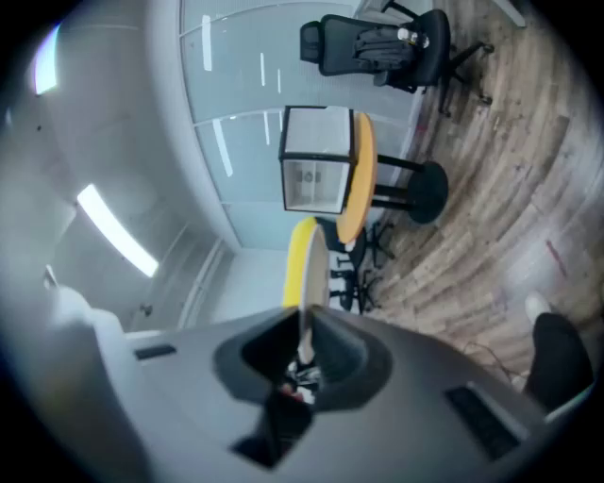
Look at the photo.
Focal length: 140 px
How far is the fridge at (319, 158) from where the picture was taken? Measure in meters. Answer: Its depth is about 0.757 m.
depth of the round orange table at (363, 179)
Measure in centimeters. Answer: 69.9 cm from the camera.
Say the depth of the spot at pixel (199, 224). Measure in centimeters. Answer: Looks like 230.1 cm.
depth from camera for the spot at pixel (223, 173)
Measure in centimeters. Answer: Looks like 157.2 cm.
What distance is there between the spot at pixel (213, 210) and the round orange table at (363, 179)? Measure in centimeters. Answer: Around 225.2 cm.
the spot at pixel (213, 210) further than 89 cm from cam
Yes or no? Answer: Yes.
